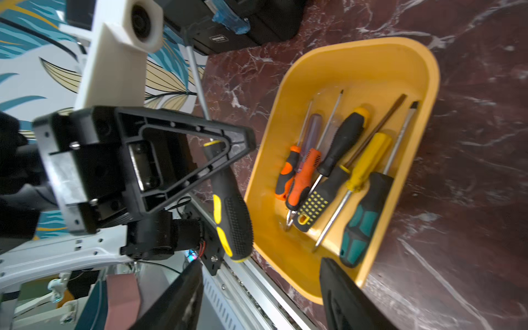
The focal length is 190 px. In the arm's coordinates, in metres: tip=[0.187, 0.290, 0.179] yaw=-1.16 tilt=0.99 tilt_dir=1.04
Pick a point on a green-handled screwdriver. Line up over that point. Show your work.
Green-handled screwdriver: at (363, 225)
Going straight down, the gripper lands at: (350, 243)
Error right in the picture ≈ 0.015 m
Error up in the picture ≈ 0.017 m
Picture right, in the arm's axes = (cos(yaw), sin(yaw)) = (cos(-1.16), sin(-1.16)) = (0.399, -0.917)
Picture up, in the arm's axes = (-sin(yaw), cos(yaw)) = (0.917, 0.399)
Move = error right · picture right + error up · picture up = 0.015 · (0.399, -0.917) + 0.017 · (0.917, 0.399) = (0.022, -0.007) m
Goal = tip + move = (0.187, 0.290) + (0.022, -0.007) = (0.209, 0.283) m
Distance to move = √(0.022² + (-0.007)²) = 0.023 m
Lined up to begin with (within 0.02 m)? 0.023 ≥ 0.02, so no
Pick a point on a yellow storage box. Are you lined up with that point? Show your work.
Yellow storage box: at (432, 73)
Going straight down, the gripper lands at: (350, 243)
Error right in the picture ≈ 0.088 m
Error up in the picture ≈ 0.125 m
Picture right, in the arm's axes = (cos(yaw), sin(yaw)) = (cos(-1.16), sin(-1.16)) = (0.399, -0.917)
Picture up, in the arm's axes = (-sin(yaw), cos(yaw)) = (0.917, 0.399)
Move = error right · picture right + error up · picture up = 0.088 · (0.399, -0.917) + 0.125 · (0.917, 0.399) = (0.150, -0.031) m
Goal = tip + move = (0.187, 0.290) + (0.150, -0.031) = (0.337, 0.259) m
Distance to move = √(0.150² + (-0.031)²) = 0.153 m
Lined up (within 0.02 m)? 0.153 ≥ 0.02, so no
